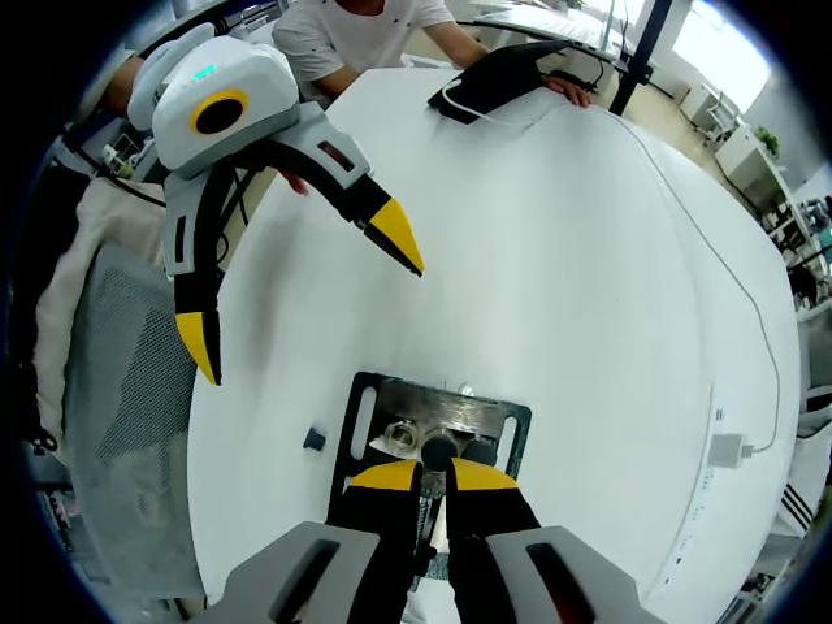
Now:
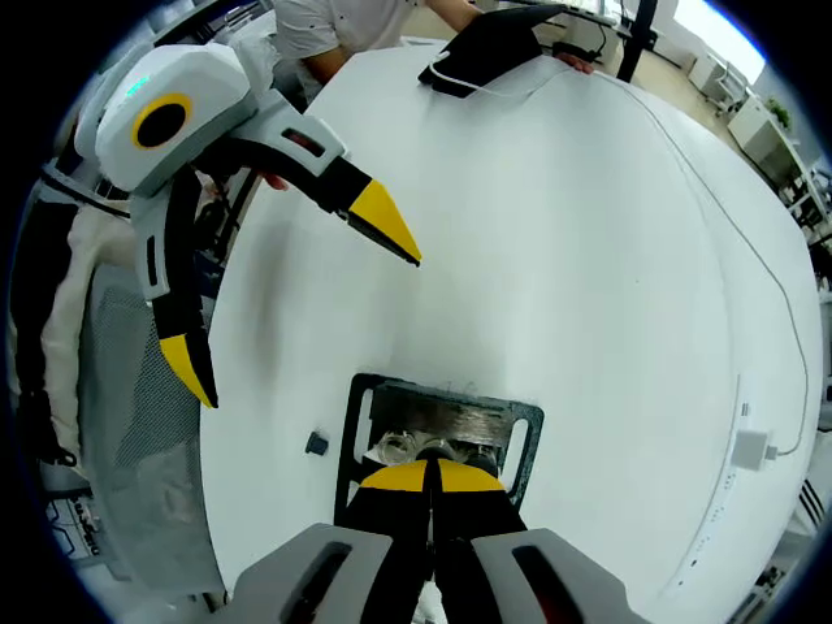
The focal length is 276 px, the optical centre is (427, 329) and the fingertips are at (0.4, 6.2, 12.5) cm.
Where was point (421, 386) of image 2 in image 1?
[420, 384]
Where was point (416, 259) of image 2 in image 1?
[420, 270]
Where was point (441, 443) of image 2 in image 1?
[442, 433]
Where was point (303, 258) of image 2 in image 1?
[311, 253]
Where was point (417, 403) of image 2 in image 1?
[422, 395]
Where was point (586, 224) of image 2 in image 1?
[573, 246]
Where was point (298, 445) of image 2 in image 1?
[295, 440]
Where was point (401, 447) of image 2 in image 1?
[402, 440]
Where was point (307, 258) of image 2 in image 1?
[315, 253]
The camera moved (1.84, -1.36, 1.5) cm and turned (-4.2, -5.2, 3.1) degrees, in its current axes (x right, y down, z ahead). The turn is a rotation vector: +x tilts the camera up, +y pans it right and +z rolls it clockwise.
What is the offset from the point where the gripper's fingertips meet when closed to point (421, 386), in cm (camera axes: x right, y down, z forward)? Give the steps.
Same point in image 1: (420, 384)
Lens distortion: small
Without the rotation = (420, 384) rotated by (4.2, 5.2, -3.1) degrees = (447, 363)
Disparity in x = 447 − 421 = 26 px
Pixels from centre = 447 − 427 = 20 px
Depth = (focal length × move right − pixels from centre × move ahead) ÷ disparity = (276 × 1.84 − 20 × 1.5) ÷ 26 = (507.84 − 30) ÷ 26 = 477.84 ÷ 26 = 18.4 cm
Right of the camera = (x − centre x) × depth ÷ focal length = (421 − 427) × 18.4 ÷ 276 = -0.4 cm
Down from the camera = (y − centre y) × depth ÷ focal length = (386 − 329) × 18.4 ÷ 276 = 3.8 cm
Offset = (right, down, depth) − fingertips = (-0.4, 3.8, 18.4) − (0.4, 6.2, 12.5) = (-0.8, -2.4, 5.9) cm
Would the fingertips close on that exact spot? no
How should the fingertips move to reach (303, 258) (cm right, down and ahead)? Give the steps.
Same point in image 1: (311, 253)
Lens distortion: small
Without the rotation = (311, 253) rotated by (4.2, 5.2, -3.1) degrees = (333, 239)
Disparity in x = 333 − 303 = 30 px
Pixels from centre = 333 − 427 = -94 px
Depth = (focal length × move right − pixels from centre × move ahead) ÷ disparity = (276 × 1.84 − (-94) × 1.5) ÷ 30 = (507.84 − (-141)) ÷ 30 = 648.84 ÷ 30 = 21.6 cm
Right of the camera ≈ -10.8 cm
Down from the camera ≈ -6.2 cm
Offset = (right, down, depth) − fingertips = (-10.8, -6.2, 21.6) − (0.4, 6.2, 12.5) = (-11.2, -12.4, 9.1) cm
Would the fingertips close on that exact spot? no
